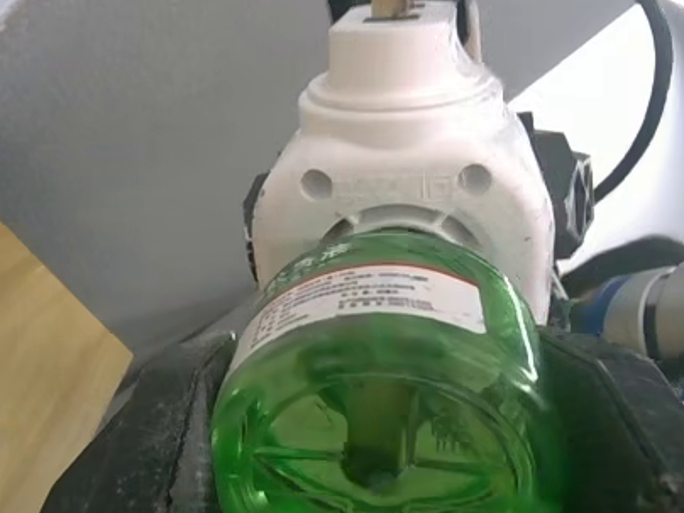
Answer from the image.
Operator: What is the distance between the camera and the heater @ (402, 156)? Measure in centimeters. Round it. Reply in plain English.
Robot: The heater @ (402, 156) appears at a camera distance of 11 centimeters.
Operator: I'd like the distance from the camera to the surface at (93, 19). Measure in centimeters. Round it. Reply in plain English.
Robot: The camera is separated from the surface at (93, 19) by 66 centimeters.
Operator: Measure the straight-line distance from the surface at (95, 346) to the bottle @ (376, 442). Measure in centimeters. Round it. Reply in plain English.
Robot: The distance of the surface at (95, 346) from the bottle @ (376, 442) is about 48 centimeters.
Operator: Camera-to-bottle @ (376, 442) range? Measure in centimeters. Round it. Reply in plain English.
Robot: The depth of the bottle @ (376, 442) is 8 centimeters.
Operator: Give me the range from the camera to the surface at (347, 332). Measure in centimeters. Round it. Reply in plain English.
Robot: The camera is separated from the surface at (347, 332) by 7 centimeters.
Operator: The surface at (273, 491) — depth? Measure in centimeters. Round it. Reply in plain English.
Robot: The z-distance from the camera to the surface at (273, 491) is 8 centimeters.
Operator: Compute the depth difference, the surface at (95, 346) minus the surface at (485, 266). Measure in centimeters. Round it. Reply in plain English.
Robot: The extra depth of the surface at (95, 346) over the surface at (485, 266) is 42 centimeters.
